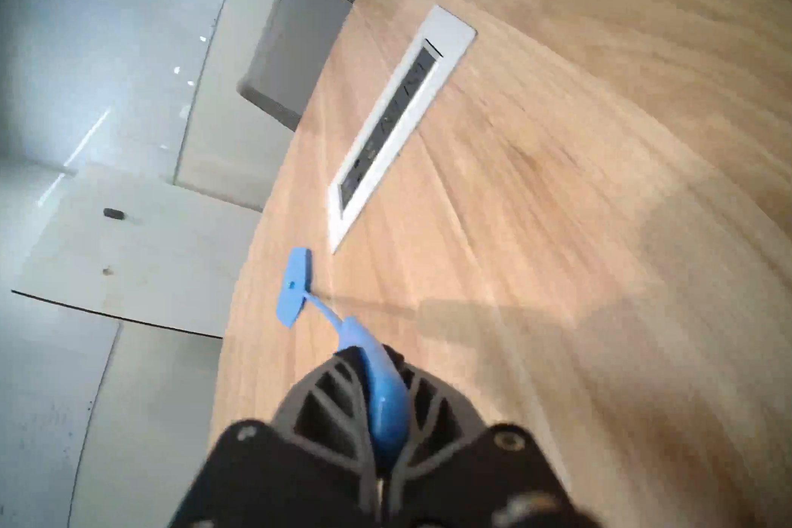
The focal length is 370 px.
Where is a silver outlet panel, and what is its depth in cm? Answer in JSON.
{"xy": [400, 119], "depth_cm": 33.3}
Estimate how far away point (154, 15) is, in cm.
203.4
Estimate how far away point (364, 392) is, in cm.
10.0
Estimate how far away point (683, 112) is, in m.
0.113
